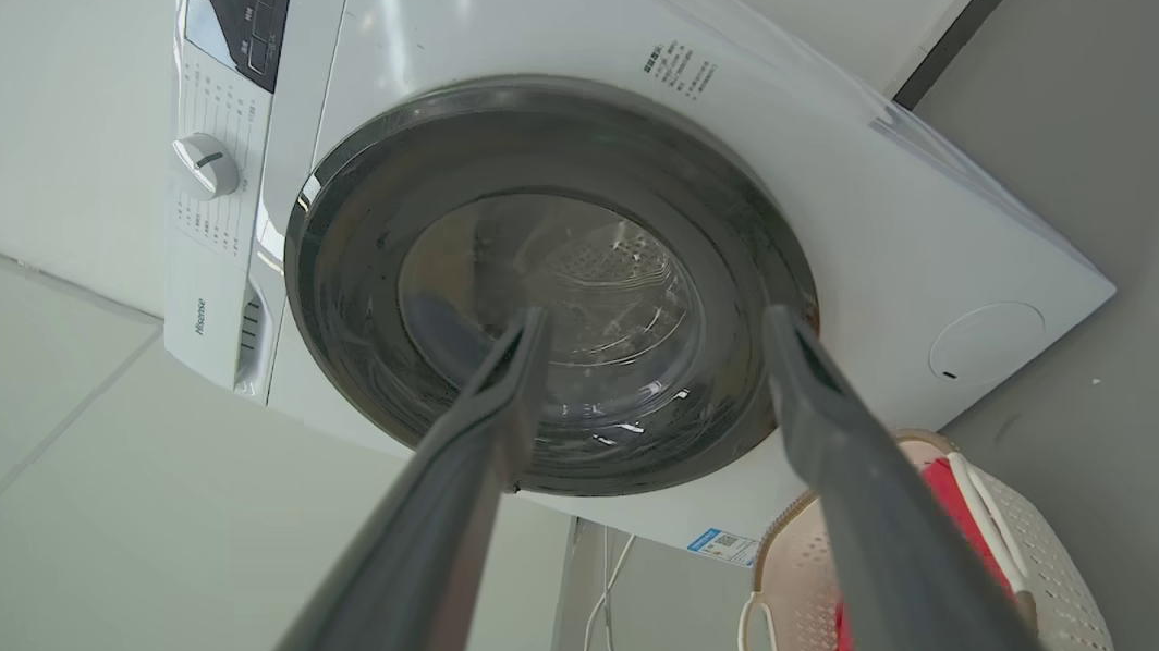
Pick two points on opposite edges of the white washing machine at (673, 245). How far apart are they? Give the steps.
Real size: about 82.8 cm
Edge pixels: (179, 85), (1028, 360)
Size in pixels = sqrt((1028 - 179)^2 + (360 - 85)^2) = 892 px
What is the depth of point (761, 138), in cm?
41.7
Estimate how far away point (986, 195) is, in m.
0.448
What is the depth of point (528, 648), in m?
1.243
